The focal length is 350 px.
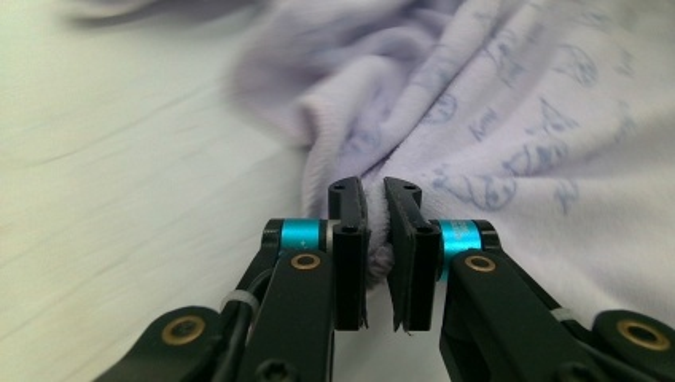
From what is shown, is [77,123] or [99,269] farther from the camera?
[77,123]

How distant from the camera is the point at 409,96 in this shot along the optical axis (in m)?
0.161

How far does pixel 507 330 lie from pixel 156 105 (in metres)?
0.166

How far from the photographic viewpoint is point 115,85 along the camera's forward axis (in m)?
0.166

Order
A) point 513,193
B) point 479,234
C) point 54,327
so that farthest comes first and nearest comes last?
point 513,193
point 54,327
point 479,234

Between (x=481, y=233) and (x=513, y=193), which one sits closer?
(x=481, y=233)

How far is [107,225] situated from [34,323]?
1.42 inches

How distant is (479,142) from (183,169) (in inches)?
5.13

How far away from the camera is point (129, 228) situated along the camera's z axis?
12.6 cm

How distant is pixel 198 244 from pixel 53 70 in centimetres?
12.7

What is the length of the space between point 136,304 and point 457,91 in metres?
0.161

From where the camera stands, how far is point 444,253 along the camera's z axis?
8.1 cm

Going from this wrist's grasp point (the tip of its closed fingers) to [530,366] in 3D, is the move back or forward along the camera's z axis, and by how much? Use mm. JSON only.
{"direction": "back", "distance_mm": 66}

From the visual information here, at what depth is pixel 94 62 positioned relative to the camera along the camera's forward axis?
0.570 ft

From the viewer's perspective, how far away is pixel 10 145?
142mm

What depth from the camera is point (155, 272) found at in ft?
0.386

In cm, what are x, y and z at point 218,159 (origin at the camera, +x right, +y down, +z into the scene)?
(-5.0, -1.3, 14.6)

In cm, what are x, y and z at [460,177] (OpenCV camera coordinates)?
(4.8, -0.5, 13.5)

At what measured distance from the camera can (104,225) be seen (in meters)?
0.126

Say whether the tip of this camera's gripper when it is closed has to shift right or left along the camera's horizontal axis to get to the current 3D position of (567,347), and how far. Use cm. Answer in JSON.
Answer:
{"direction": "right", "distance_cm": 2.4}

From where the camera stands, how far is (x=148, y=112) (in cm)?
15.8

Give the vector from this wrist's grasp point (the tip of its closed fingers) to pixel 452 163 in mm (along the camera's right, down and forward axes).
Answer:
(38, -19, 29)

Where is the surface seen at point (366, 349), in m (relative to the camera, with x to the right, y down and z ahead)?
(0.009, 0.051, 0.110)

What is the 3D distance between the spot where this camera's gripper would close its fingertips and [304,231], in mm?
32

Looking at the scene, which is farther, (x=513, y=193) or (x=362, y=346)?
(x=513, y=193)

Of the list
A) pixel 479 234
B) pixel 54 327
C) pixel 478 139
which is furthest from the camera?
pixel 478 139
